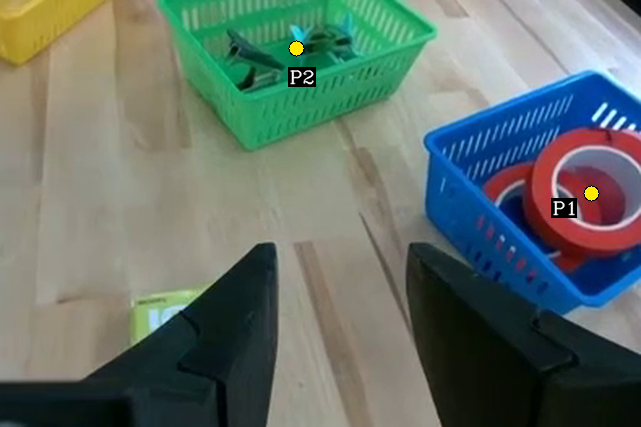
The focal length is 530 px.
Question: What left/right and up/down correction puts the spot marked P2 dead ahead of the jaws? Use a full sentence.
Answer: Relative to where the gripper currently aims, the spot marked P2 lies 1.8 cm to the left and 1.3 cm up.

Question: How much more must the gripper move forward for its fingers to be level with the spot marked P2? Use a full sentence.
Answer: Along the tool axis, the spot marked P2 sits beyond the tool tip by 29.4 cm.

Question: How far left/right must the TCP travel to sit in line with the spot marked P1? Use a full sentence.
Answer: Centering the tool tip on the spot marked P1 calls for a sideways translation of 13.5 cm to the right.

